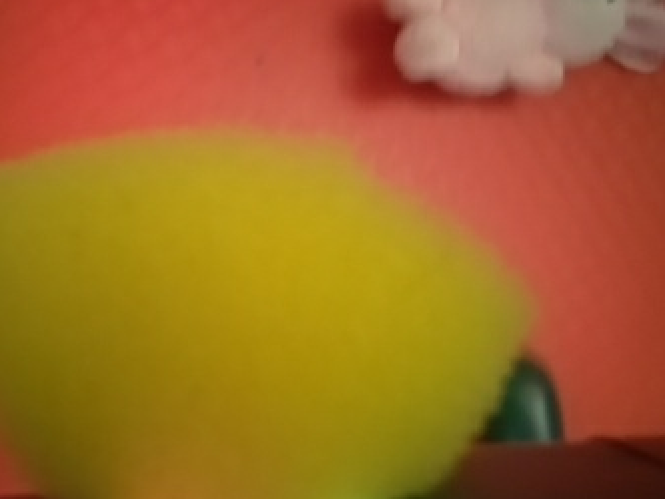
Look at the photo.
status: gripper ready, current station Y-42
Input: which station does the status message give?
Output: the status message gives station Y-42.
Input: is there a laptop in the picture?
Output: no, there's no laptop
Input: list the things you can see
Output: yellow fuzzy object, pale plush-looking toy, dark green shiny object, dark red thing, reddish surface
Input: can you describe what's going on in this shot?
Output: a big, blurry yellow fuzzy-looking thing fills much of the lower left, very close to the camera. behind it is a reddish surface with a pale pink and white plush-looking toy near the top right. a shiny dark green object peeks out at the lower right, next to something dark red along the bottom edge.
Input: the depth at the spot at pixel <242, 28>? Give it in centimeters. Roughly is fine. Reply in plain English.
Output: The image puts the spot at pixel <242, 28> at a depth of 18 centimetres.
